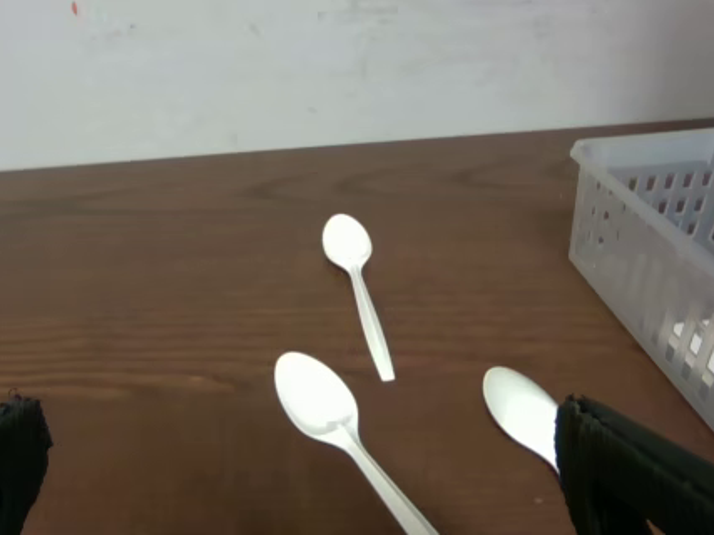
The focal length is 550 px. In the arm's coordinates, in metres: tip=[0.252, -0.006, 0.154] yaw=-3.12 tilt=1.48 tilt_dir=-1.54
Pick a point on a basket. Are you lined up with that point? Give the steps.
Basket: at (661, 268)
Where the gripper would land if it went straight down: below the picture
Gap right in the picture ≈ 0.196 m
Gap up in the picture ≈ 0.179 m
Picture right, in the arm's axes = (cos(yaw), sin(yaw)) = (cos(-3.12), sin(-3.12)) = (-1.000, -0.022)
Picture up, in the arm's axes = (-sin(yaw), cos(yaw)) = (0.022, -1.000)
Move = gap right * picture right + gap up * picture up = 0.196 * (-1.000, -0.022) + 0.179 * (0.022, -1.000) = (-0.192, -0.183) m
Target = tip + move = (0.252, -0.006) + (-0.192, -0.183) = (0.060, -0.189) m
Distance to move = sqrt((-0.192)^2 + (-0.183)^2) = 0.265 m
Lined up (within 0.02 m)? 0.265 >= 0.02, so no
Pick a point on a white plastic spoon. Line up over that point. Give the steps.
White plastic spoon: at (522, 408)
Where the gripper would land if it went straight down: below the picture
Gap right in the picture ≈ 0.114 m
Gap up in the picture ≈ 0.135 m
Picture right, in the arm's axes = (cos(yaw), sin(yaw)) = (cos(-3.12), sin(-3.12)) = (-1.000, -0.022)
Picture up, in the arm's axes = (-sin(yaw), cos(yaw)) = (0.022, -1.000)
Move = gap right * picture right + gap up * picture up = 0.114 * (-1.000, -0.022) + 0.135 * (0.022, -1.000) = (-0.111, -0.138) m
Target = tip + move = (0.252, -0.006) + (-0.111, -0.138) = (0.141, -0.144) m
Distance to move = sqrt((-0.111)^2 + (-0.138)^2) = 0.177 m
Already lined up (within 0.02 m)? 0.177 >= 0.02, so no
